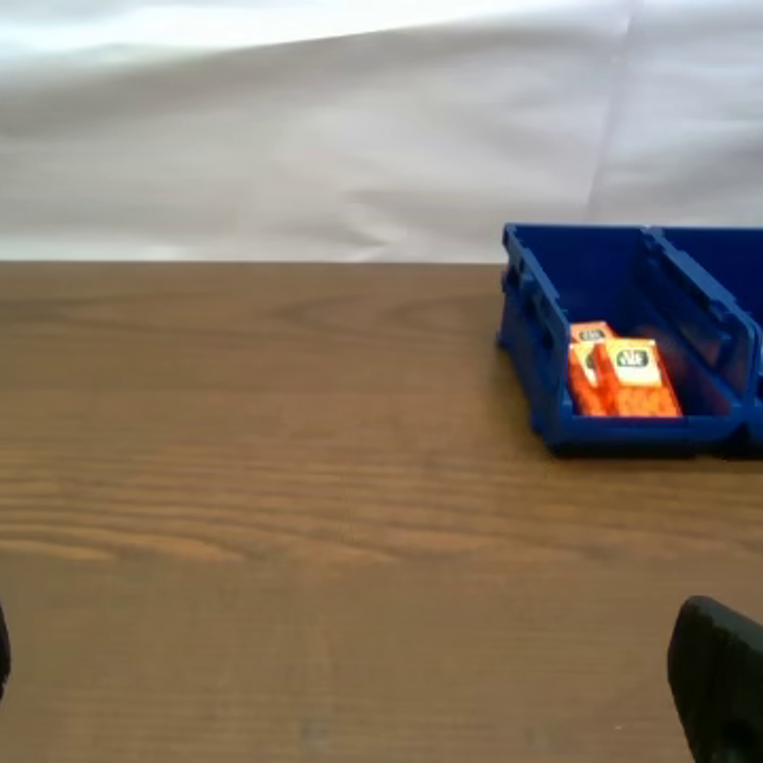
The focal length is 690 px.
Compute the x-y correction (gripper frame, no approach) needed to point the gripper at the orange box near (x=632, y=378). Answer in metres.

right by 0.154 metres; down by 0.095 metres

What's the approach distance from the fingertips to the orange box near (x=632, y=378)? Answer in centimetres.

28.4 centimetres

